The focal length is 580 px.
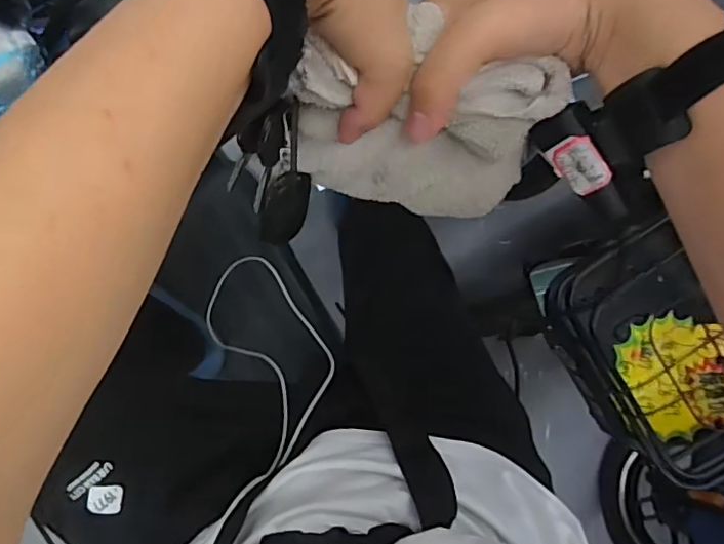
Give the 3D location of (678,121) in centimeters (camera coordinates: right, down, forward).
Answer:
(14.1, -7.0, 27.7)

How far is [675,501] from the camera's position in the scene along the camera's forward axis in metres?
1.28

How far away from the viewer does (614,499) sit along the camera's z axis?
139.8 cm

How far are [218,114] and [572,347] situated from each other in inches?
27.02

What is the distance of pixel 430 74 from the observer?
29.3 centimetres

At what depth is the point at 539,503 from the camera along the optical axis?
0.45 meters

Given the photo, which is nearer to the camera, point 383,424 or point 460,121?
point 460,121

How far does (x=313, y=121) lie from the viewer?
1.104 feet

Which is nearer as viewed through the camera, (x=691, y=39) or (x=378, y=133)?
(x=691, y=39)

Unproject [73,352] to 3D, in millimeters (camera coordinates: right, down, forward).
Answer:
(-89, 24, 170)

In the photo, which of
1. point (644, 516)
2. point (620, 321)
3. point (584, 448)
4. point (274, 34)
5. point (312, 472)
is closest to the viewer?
point (274, 34)

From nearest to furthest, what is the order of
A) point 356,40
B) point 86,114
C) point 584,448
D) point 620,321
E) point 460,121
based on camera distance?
1. point 86,114
2. point 356,40
3. point 460,121
4. point 620,321
5. point 584,448

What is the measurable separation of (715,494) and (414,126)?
3.688 ft

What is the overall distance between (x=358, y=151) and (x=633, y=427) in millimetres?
554

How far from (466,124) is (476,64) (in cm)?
3.5

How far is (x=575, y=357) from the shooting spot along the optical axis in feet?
2.57

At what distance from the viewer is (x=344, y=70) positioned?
0.28 meters

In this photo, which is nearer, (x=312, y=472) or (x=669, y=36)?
(x=669, y=36)

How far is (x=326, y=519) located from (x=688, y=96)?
1.060ft

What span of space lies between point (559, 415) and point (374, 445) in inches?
46.70

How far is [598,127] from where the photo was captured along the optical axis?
32.1 centimetres

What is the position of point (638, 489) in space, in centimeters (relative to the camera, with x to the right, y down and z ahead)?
(58.0, 45.8, 134.9)

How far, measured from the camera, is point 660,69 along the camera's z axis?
0.28 metres
